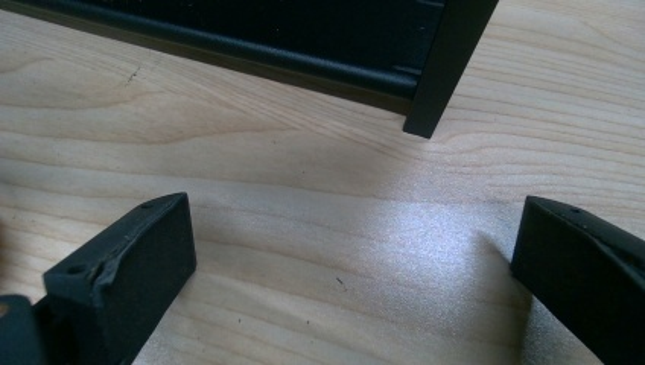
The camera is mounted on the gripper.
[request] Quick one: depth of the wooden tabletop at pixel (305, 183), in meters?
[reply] 0.130 meters or so.
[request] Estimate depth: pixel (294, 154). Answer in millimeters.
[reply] 135 millimeters from the camera.
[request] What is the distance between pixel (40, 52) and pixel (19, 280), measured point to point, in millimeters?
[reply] Straight line: 112 millimeters.
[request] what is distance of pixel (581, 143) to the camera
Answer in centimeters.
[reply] Its depth is about 13.4 centimeters.
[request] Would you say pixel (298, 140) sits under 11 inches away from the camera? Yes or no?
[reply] yes
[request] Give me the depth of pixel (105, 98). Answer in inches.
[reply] It's roughly 5.8 inches from the lens.
